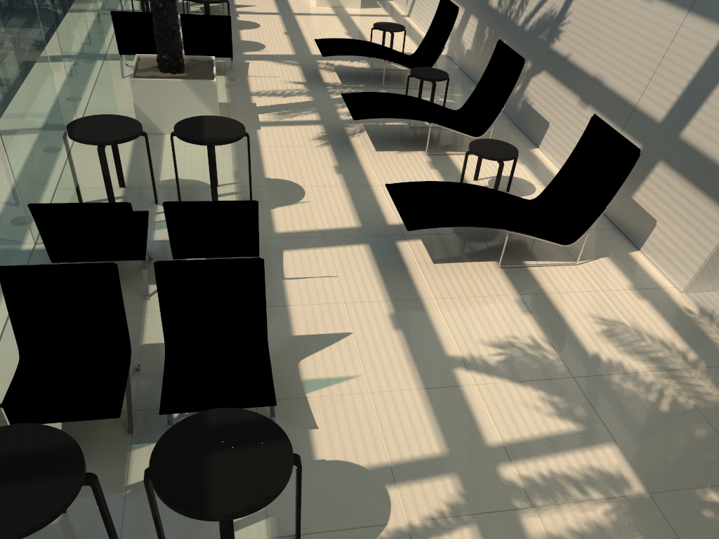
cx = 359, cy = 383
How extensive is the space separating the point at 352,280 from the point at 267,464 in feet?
9.74

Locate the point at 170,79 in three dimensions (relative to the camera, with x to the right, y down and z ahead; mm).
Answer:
(-2247, -3609, 7270)

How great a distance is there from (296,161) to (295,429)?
174 inches

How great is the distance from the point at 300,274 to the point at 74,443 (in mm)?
3048

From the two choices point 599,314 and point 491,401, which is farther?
point 599,314

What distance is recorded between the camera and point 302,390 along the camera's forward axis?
14.6 feet

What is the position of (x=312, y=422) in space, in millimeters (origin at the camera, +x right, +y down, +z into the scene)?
(-323, 268, 4229)

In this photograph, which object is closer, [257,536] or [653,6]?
[257,536]

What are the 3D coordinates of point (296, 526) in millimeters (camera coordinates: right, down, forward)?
(-349, 793, 3399)

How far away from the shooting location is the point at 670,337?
530cm

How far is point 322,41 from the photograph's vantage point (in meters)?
9.75

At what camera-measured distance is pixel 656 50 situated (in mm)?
6440

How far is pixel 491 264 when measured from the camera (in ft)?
19.6

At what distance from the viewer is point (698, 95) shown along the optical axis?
231 inches

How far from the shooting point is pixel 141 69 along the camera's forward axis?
7.56m

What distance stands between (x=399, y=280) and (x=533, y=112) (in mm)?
4515

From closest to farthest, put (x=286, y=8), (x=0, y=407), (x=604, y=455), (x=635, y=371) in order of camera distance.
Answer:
1. (x=0, y=407)
2. (x=604, y=455)
3. (x=635, y=371)
4. (x=286, y=8)

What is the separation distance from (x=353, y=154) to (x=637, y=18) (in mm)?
3466

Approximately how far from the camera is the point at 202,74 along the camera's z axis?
24.8ft

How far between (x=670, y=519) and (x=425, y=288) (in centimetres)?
279

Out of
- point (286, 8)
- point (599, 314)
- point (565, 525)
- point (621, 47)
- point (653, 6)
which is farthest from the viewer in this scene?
point (286, 8)

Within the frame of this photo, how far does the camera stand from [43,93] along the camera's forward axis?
479 centimetres

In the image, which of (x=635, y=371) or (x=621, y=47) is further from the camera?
(x=621, y=47)
